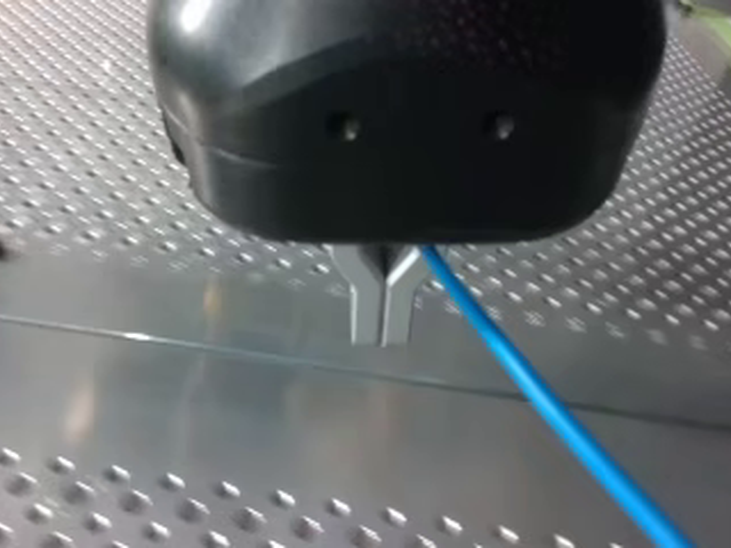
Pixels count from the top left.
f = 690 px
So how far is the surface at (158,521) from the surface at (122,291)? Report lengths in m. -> 0.127 meters.
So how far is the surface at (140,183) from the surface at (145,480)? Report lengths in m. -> 0.208 meters.
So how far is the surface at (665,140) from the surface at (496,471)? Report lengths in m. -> 0.369 meters.
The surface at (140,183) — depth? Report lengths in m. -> 0.400 meters.
